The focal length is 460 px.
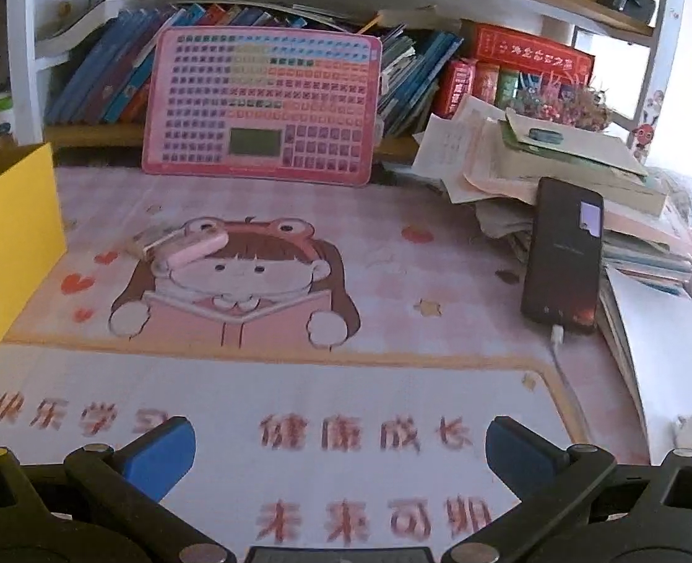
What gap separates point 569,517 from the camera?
0.064 meters

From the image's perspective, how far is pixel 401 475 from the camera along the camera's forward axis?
259mm

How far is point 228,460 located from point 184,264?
21.7 cm

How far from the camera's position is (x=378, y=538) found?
222mm

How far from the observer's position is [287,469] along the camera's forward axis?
0.829 ft

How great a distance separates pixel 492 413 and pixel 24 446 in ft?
1.047

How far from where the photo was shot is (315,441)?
0.272m

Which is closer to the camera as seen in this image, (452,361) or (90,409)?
(90,409)

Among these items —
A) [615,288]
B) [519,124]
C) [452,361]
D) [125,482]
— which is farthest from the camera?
[519,124]

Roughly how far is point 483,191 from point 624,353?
21.4 cm

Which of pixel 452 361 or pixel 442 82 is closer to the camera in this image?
pixel 452 361

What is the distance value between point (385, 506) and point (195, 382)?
0.151m

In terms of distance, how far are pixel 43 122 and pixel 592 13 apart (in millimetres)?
885

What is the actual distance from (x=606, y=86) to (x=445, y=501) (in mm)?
722

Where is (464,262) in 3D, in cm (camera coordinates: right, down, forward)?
(12.6, -2.1, 48.2)

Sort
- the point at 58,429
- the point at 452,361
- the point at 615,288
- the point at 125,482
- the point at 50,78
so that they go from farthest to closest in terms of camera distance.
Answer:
the point at 50,78
the point at 615,288
the point at 452,361
the point at 58,429
the point at 125,482

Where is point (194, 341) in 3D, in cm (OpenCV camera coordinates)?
(-11.4, 4.4, 33.3)

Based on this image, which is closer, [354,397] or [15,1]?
[354,397]

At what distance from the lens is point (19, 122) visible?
55.1 centimetres

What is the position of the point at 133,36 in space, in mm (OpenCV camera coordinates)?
(-319, -380, 582)

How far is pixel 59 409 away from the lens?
10.13 inches

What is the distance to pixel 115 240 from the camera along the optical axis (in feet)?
1.440

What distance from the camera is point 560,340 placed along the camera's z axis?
1.229ft
